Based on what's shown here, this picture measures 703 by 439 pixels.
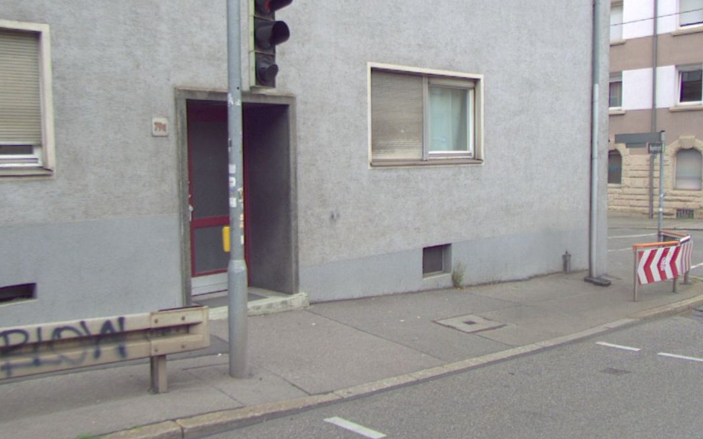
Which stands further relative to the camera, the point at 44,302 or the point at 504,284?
the point at 504,284

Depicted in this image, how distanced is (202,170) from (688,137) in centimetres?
2756

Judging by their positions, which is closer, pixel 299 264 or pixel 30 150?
pixel 30 150

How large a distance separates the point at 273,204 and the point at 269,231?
13.4 inches

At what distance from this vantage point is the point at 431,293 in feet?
31.1

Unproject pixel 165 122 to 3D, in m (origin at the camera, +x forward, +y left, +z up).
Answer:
(6.82, 1.92, 0.96)

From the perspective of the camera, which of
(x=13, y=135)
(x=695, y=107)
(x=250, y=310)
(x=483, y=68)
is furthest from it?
(x=695, y=107)

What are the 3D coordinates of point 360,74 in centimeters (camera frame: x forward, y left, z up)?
(874, -11, 181)

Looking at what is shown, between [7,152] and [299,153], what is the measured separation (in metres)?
3.31

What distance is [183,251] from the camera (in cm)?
702

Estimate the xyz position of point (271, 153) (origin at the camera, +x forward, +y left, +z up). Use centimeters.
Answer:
(822, 99, 78)

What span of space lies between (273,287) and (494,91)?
16.3ft

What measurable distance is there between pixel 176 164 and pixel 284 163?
1.51 meters

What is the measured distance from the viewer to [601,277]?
30.4 feet

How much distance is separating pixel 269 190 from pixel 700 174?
27.3 metres

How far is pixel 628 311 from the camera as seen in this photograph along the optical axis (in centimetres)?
908

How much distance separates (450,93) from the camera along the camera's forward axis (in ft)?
34.7

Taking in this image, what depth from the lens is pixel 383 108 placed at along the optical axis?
9.23 metres

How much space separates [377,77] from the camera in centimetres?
910

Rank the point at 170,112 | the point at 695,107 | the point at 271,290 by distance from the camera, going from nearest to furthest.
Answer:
the point at 170,112, the point at 271,290, the point at 695,107

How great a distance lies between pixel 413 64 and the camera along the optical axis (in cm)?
944

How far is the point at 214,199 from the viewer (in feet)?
27.0

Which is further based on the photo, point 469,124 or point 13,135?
point 469,124
